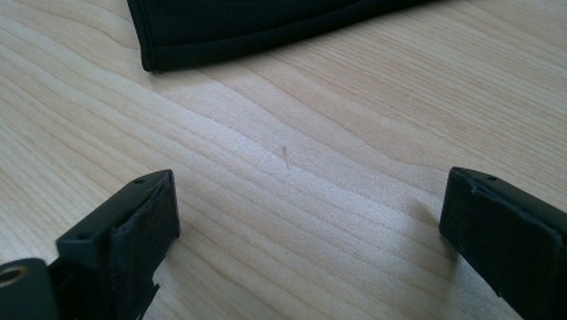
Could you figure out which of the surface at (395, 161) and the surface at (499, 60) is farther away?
The surface at (499, 60).
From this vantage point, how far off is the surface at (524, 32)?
0.14 meters.
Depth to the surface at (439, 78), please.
0.13 meters.
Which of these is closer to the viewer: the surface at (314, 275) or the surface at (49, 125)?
The surface at (314, 275).
